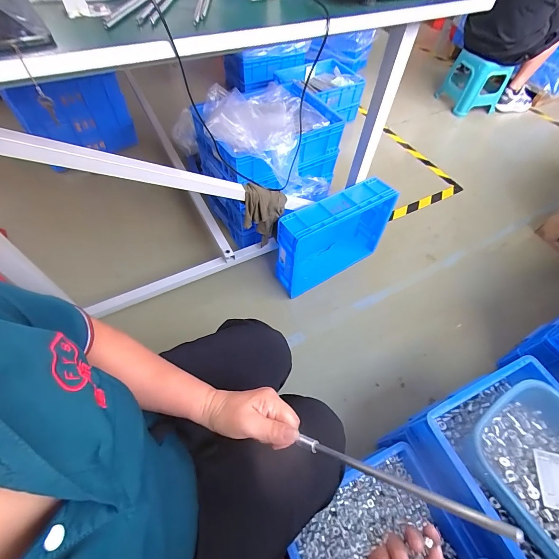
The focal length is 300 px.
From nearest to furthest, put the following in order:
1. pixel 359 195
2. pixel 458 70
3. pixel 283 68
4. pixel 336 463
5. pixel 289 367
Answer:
pixel 336 463
pixel 289 367
pixel 359 195
pixel 283 68
pixel 458 70

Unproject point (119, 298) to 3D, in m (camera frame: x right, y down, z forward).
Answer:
(-0.463, 0.056, 0.872)

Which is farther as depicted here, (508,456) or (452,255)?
(452,255)

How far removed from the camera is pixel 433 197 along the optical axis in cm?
138.8

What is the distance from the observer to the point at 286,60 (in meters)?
1.60

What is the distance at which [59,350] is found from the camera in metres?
0.22

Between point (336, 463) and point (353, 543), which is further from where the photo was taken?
point (353, 543)

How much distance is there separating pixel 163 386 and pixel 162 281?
1.955 ft

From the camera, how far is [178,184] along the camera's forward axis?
66.1 cm

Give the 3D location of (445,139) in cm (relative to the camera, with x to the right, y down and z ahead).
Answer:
(101.6, -85.7, 184.8)

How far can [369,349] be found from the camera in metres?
1.00

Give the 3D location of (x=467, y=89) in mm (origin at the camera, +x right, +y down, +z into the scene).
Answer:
(1054, -1062, 1689)

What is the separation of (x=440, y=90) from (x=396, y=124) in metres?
0.41

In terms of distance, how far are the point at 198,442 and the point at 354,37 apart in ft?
6.57

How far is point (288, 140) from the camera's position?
0.84 meters

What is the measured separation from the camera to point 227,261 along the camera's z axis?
0.97 metres

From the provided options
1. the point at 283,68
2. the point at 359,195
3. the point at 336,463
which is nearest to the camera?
the point at 336,463

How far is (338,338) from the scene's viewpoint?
1.02m

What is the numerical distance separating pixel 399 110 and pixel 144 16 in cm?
159.5

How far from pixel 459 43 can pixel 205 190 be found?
2.49 meters

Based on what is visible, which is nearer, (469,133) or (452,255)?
(452,255)

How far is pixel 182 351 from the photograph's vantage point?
52.5cm

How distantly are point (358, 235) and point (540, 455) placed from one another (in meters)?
0.84
